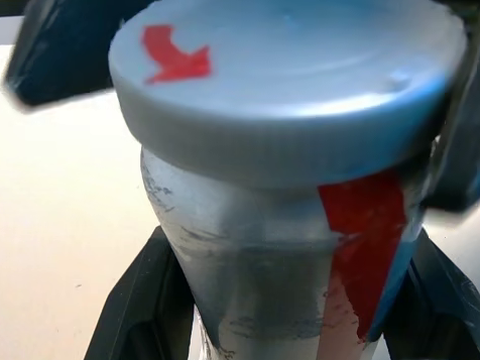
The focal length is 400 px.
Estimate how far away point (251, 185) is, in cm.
6.1
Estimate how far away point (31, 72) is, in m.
0.09
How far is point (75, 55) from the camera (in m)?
0.09
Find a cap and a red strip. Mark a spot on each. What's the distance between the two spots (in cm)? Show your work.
Cap: at (276, 80), depth ≈ 5.9 cm
Red strip: at (364, 208), depth ≈ 6.4 cm
Gap in the image plane ≈ 2.4 cm
Depth gap = 6.4 − 5.9 = 0.5 cm
Straight-line distance = √(gap in the image plane² + depth gap²) = √(2.4² + 0.5²) = 2.5 cm
